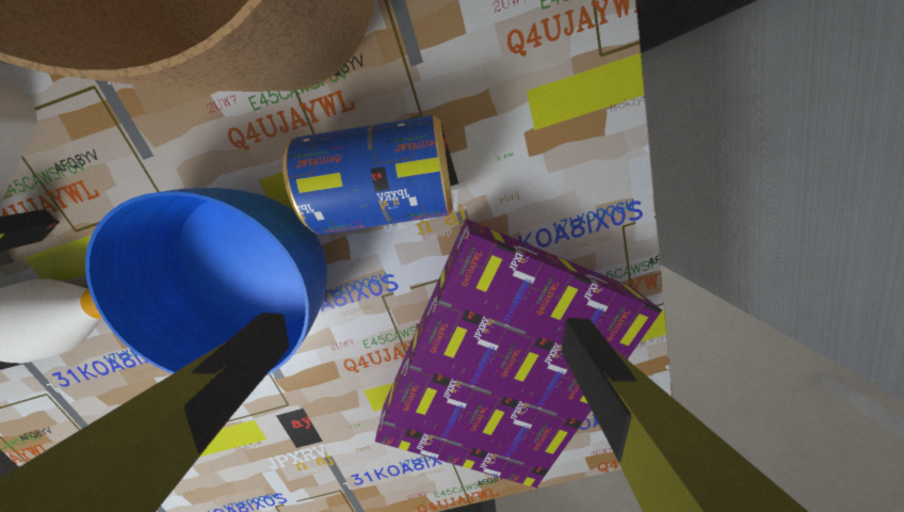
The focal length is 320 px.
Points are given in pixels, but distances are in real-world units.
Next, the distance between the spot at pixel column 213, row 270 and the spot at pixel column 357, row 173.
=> about 7.9 in
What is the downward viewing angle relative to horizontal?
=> about 71°
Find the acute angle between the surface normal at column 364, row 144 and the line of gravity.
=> about 41°
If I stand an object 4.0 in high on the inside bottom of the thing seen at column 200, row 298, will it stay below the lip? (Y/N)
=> N
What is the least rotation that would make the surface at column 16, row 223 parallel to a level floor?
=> about 90°
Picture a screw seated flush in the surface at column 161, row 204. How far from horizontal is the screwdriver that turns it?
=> about 6°
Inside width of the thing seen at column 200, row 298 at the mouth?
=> about 6.0 in
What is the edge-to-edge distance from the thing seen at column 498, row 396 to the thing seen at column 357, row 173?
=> about 0.8 in
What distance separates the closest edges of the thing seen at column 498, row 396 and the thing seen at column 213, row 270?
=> about 3.6 in
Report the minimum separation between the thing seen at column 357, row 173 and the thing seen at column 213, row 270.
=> about 0.6 in
